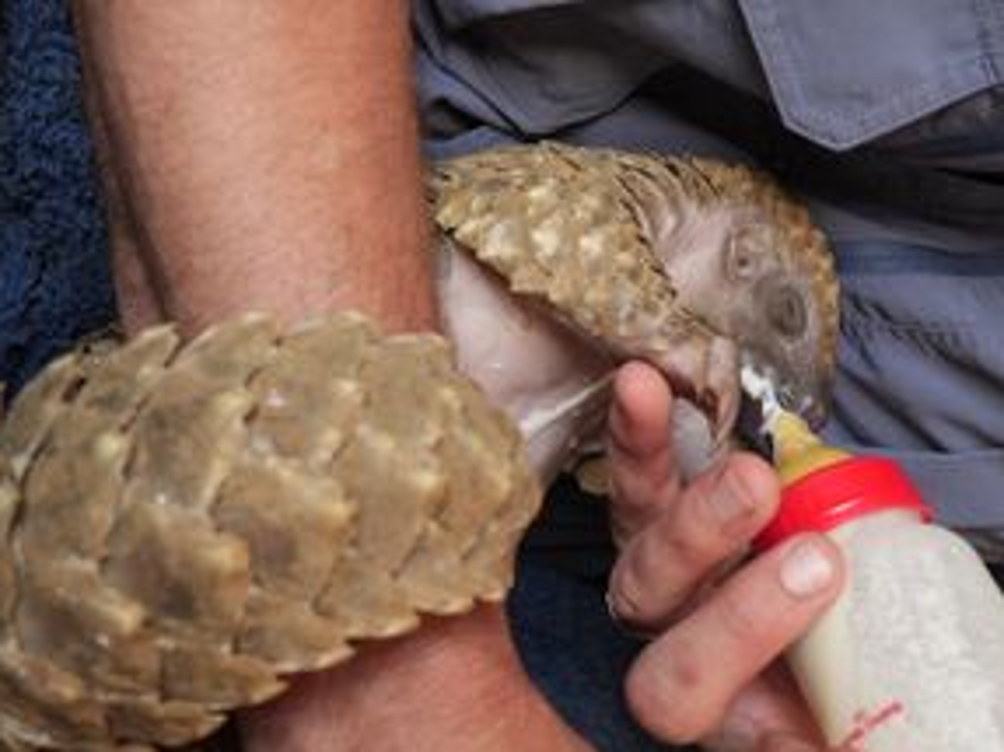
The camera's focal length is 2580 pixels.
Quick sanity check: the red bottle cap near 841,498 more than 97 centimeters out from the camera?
No.
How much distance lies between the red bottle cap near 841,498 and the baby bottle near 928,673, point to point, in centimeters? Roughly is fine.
~5 centimeters.
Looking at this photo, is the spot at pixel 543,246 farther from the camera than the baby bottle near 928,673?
Yes.
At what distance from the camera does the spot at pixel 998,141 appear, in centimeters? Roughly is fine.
~71 centimeters.
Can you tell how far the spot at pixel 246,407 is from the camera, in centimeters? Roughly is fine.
~55 centimeters.
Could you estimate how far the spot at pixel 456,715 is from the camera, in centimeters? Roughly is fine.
~58 centimeters.
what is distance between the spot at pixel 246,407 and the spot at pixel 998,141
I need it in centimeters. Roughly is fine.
~27 centimeters.
